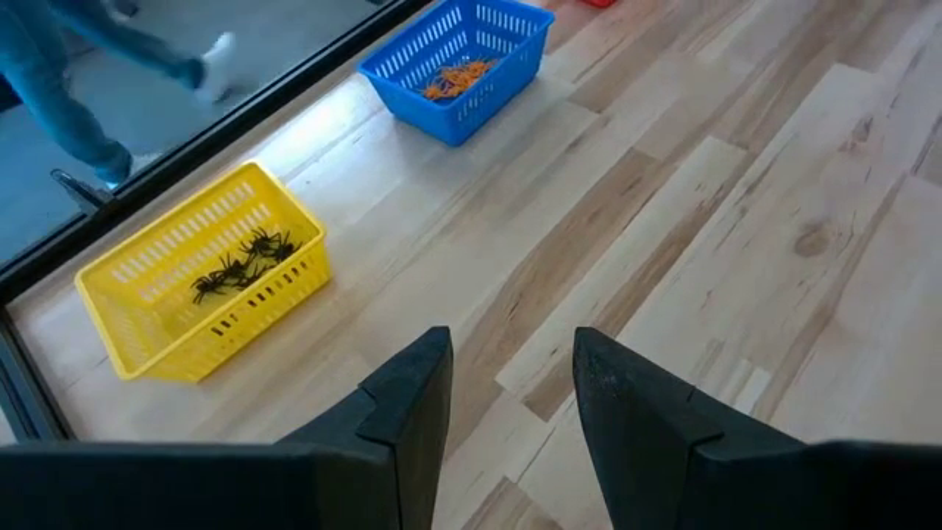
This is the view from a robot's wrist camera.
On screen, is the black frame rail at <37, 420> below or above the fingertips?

Below

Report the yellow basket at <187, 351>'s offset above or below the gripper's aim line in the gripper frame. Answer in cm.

Down 10.0 cm

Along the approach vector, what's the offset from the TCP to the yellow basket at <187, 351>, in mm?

175 mm

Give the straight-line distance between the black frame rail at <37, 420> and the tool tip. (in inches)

15.2 in

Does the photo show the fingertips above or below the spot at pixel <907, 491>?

Above

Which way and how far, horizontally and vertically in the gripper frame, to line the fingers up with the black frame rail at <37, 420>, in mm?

Left 311 mm; down 153 mm

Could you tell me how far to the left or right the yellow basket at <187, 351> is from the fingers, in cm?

Left 19.7 cm

